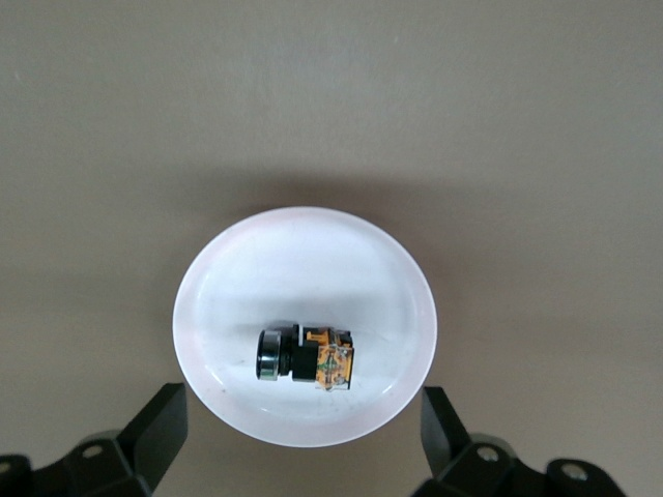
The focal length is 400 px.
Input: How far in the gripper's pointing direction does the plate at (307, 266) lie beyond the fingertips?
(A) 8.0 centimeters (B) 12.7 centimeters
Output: (B) 12.7 centimeters
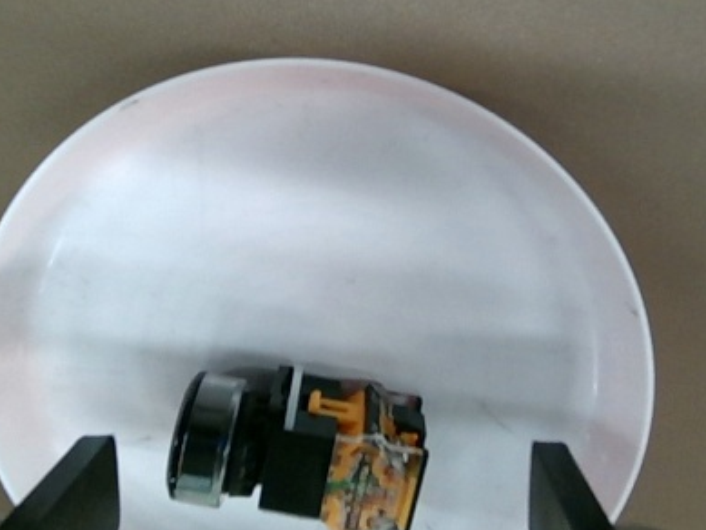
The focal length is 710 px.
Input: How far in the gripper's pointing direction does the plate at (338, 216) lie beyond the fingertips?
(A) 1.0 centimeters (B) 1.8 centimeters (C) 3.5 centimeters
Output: (C) 3.5 centimeters
